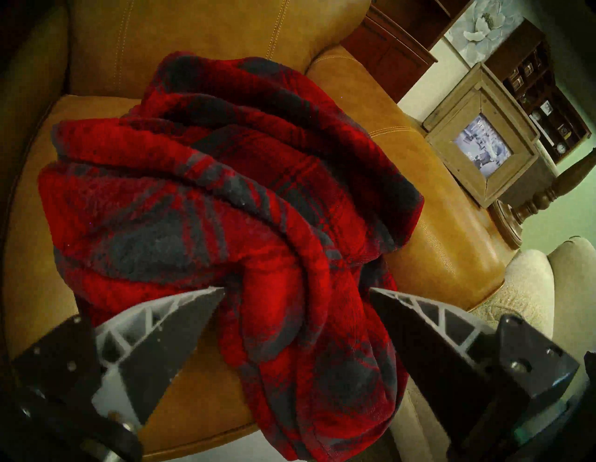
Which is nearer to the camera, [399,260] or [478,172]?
[399,260]

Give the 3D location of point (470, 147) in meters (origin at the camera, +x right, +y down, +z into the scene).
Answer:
(0.512, -0.239, 0.593)

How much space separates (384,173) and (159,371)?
0.765ft

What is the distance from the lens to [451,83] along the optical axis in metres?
2.145

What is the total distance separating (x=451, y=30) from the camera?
59.18 inches

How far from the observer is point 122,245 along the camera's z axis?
0.100m

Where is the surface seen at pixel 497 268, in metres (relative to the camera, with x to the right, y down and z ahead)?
(0.343, 0.067, 0.337)

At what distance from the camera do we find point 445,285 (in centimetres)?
32.1

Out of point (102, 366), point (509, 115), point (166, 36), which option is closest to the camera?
point (102, 366)

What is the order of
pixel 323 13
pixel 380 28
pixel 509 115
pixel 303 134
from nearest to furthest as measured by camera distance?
1. pixel 303 134
2. pixel 323 13
3. pixel 509 115
4. pixel 380 28

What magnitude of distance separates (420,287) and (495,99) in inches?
23.84

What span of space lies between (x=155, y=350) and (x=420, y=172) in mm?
436

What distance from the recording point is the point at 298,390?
20.2 cm

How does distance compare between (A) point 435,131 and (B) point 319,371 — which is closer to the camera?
(B) point 319,371

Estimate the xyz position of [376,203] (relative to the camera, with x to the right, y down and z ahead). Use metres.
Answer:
(0.096, -0.032, 0.268)

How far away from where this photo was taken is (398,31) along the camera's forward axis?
3.719 feet

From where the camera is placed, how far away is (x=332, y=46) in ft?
1.798

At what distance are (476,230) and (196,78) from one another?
1.549 feet

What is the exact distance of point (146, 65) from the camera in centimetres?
34.2

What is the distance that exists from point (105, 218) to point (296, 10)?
54.4 cm

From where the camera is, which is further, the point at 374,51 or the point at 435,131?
the point at 374,51

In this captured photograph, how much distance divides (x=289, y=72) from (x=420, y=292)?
360mm

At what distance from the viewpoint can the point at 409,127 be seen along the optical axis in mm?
445
